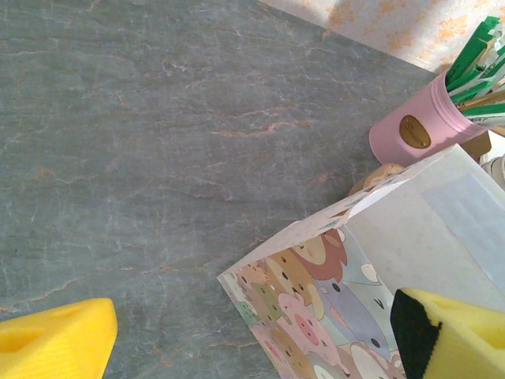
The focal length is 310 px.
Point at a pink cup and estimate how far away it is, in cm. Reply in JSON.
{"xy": [428, 124], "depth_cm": 44.6}
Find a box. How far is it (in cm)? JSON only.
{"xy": [311, 291], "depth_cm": 20.2}
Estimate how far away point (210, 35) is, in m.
0.52
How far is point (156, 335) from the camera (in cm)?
34.1
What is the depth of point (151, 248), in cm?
37.1
